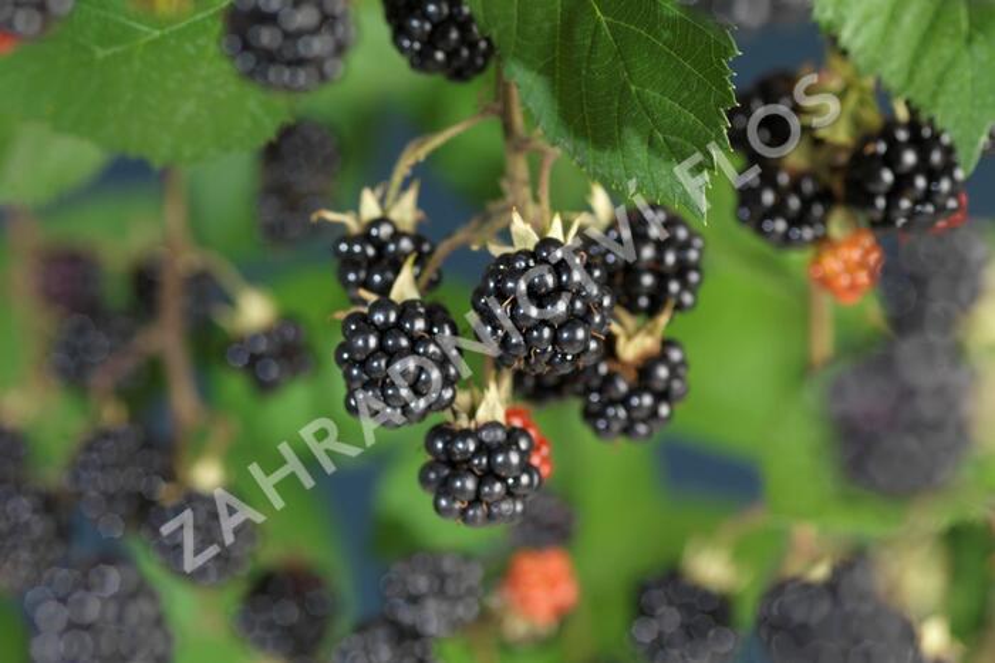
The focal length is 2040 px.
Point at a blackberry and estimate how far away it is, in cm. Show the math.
Location: (903, 416)
Edges: (876, 491), (930, 339)
Size in pixels = √((930 - 876)² + (491 - 339)²) = 161 px
Real size ≈ 2.2 cm
Depth = focal length × real size / size in pixels = 2040 × 2.2 / 161 = 27.9 cm
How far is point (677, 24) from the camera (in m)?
0.20
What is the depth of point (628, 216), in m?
0.22
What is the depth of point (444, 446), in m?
0.21
